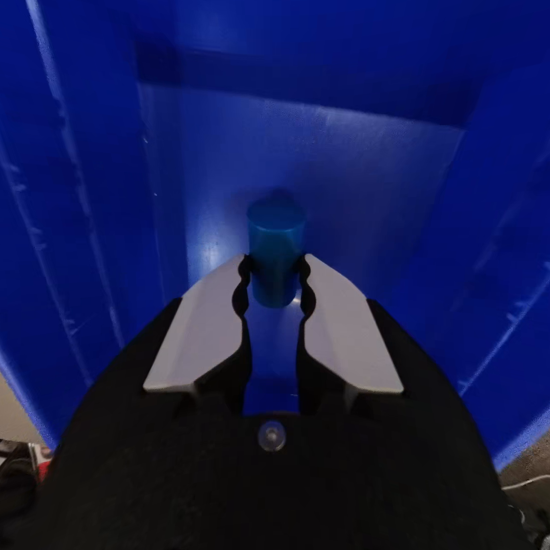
Q: How far does the blue cylinder seen at (275, 256) lie from the point of view of this shot?
Options: 22.9 centimetres | 11.4 centimetres
A: 11.4 centimetres
Q: Give me the range from the camera to point (544, 489).
Options: 261.9 centimetres | 142.7 centimetres
A: 142.7 centimetres
Q: Depth estimate for the blue bin seen at (327, 134), please.
Options: 13.5 centimetres | 23.3 centimetres | 40.2 centimetres | 7.8 centimetres
A: 13.5 centimetres
Q: Camera distance of point (252, 36)?
Options: 10.8 centimetres | 21.9 centimetres
A: 10.8 centimetres
